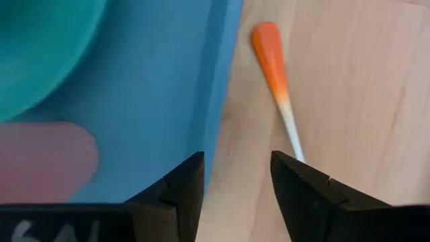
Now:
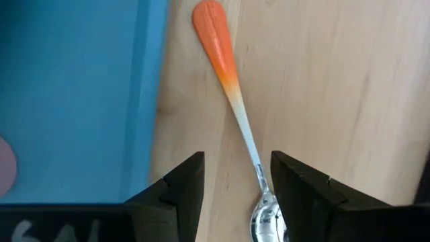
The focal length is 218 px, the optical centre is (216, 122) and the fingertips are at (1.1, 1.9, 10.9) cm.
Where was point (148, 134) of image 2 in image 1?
[213, 134]
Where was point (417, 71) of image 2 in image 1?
out of view
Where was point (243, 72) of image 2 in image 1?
[292, 82]
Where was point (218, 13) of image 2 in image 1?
[272, 33]
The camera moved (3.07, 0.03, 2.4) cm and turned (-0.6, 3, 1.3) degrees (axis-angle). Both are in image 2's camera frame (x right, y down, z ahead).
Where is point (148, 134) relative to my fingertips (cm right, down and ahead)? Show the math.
Same point in image 1: (213, 134)
Lens distortion: small
Without the rotation = (213, 134) rotated by (0.6, -3, -1.3) degrees = (202, 132)
Parallax in x = 202 - 148 = 54 px
Pixels from centre = 202 - 216 = -14 px
Depth = (focal length * move right - pixels from centre * move ahead) / parallax = (218 * 3.07 - (-14) * 2.4) / 54 = (669.26 - (-33.6)) / 54 = 702.86 / 54 = 13.0 cm
Right of the camera = (x - centre x) * depth / focal length = (148 - 216) * 13.0 / 218 = -4.1 cm
Down from the camera = (y - centre y) * depth / focal length = (134 - 122) * 13.0 / 218 = 0.7 cm
From the fingertips = (right, down, depth) - fingertips = (-4.1, 0.7, 13.0) - (1.1, 1.9, 10.9) = (-5.2, -1.2, 2.1) cm
Would closing now pinch that exact spot? no
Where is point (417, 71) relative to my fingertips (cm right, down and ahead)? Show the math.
Same point in image 1: out of view, so can't triangulate
Depth by eye ≈ 15.3 cm
Right of the camera ≈ 14.3 cm
Down from the camera ≈ -3.6 cm
From the fingertips = (right, down, depth) - fingertips = (14.3, -3.6, 15.3) - (1.1, 1.9, 10.9) = (13.2, -5.5, 4.4) cm
Would closing now pinch that exact spot? no
